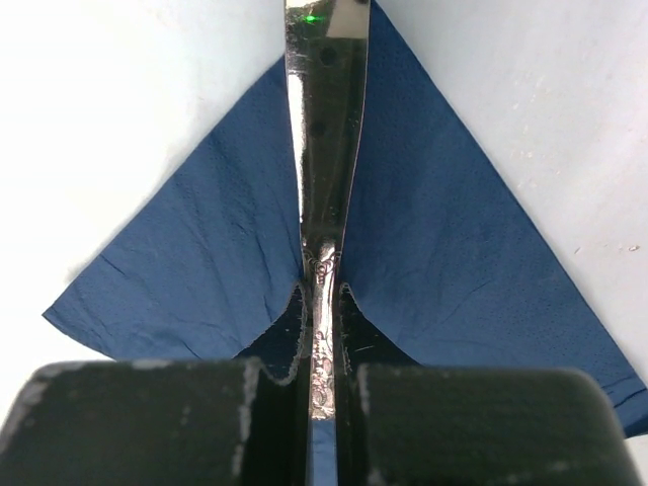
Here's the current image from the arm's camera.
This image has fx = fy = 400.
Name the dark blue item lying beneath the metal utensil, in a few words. A folded napkin or cloth
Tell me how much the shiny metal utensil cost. The photo doesn't show what the utensil cost, so I can't tell.
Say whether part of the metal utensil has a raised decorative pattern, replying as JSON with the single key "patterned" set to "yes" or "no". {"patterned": "yes"}
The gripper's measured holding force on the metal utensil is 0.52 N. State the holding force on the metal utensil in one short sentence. The holding force on the metal utensil is 0.52 N.
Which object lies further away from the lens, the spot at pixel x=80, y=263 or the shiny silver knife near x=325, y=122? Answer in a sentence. Comparing how far the spot at pixel x=80, y=263 and the shiny silver knife near x=325, y=122 are from the camera, the farther is the spot at pixel x=80, y=263.
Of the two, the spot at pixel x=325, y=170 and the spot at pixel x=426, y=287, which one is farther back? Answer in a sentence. Ranking the spot at pixel x=325, y=170 and the spot at pixel x=426, y=287 by depth, the farther comes out as the spot at pixel x=426, y=287.
